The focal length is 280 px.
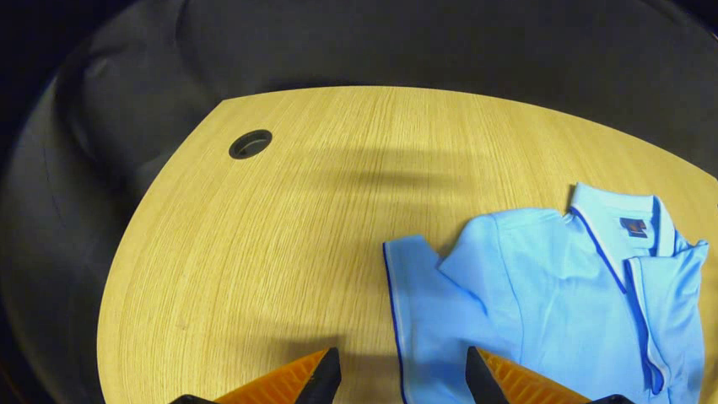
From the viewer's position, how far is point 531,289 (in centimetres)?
16.3

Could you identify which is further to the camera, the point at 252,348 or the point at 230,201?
the point at 230,201

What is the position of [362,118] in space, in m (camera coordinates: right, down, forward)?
(0.001, -0.123, 0.334)

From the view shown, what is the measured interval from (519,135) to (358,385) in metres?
0.351

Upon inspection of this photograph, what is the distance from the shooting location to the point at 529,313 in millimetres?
151

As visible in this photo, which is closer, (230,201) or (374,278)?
(374,278)

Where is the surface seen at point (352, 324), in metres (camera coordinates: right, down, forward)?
(-0.007, 0.099, 0.176)

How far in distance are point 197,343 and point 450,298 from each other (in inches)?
8.56

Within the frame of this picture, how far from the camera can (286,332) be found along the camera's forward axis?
0.577 ft

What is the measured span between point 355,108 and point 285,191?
17.0 cm

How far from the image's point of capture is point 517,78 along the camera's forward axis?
286mm

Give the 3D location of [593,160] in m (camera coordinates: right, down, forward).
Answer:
(0.304, -0.080, 0.257)

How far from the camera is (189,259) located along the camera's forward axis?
0.746ft

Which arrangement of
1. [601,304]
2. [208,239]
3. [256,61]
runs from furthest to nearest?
[256,61] > [208,239] > [601,304]

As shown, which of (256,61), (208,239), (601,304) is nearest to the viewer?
(601,304)

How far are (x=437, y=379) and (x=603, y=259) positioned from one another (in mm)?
186

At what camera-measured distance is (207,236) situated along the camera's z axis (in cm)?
24.1

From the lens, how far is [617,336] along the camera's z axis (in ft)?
0.385

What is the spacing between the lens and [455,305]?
0.165 metres

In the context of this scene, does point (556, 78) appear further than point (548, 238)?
Yes

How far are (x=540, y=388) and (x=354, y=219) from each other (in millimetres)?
198

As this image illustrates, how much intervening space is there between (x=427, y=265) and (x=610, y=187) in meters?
0.272

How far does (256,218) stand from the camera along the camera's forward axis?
0.249 metres
